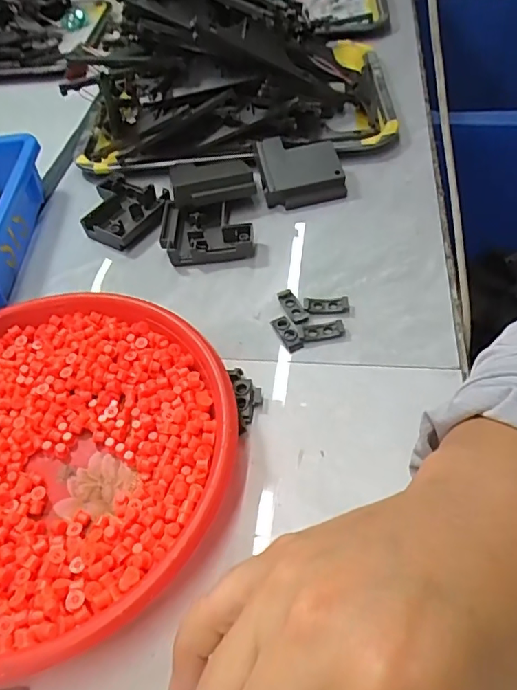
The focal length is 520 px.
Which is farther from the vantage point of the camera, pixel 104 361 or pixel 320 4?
pixel 320 4

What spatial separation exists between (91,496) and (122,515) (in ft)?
0.097

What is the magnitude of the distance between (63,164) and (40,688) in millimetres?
493

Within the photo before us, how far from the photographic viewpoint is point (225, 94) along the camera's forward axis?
53.0 cm

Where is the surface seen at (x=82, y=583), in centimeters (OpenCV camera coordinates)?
(-9.3, 12.6, 27.4)

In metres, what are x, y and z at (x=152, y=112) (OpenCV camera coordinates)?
(-0.111, -0.245, 0.549)

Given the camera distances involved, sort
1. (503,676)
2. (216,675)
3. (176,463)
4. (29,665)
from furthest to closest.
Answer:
(176,463) → (29,665) → (216,675) → (503,676)

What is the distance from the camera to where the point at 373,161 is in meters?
0.537

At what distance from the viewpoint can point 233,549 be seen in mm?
302

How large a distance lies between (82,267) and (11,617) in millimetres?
299

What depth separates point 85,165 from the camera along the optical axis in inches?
22.17

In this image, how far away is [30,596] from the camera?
0.898ft

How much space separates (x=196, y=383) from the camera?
35.5 cm

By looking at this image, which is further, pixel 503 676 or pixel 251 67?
pixel 251 67

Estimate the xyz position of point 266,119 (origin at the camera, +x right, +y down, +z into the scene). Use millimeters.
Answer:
(8, -233, 536)

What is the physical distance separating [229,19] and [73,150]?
0.216 metres

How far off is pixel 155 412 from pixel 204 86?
14.66 inches

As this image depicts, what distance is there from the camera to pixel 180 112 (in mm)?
515

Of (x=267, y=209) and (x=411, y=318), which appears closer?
(x=411, y=318)

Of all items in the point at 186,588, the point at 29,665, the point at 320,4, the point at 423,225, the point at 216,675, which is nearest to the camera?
the point at 216,675

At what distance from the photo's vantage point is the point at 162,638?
0.896ft

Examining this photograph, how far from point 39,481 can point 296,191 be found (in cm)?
33.3

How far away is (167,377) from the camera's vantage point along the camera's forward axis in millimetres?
365
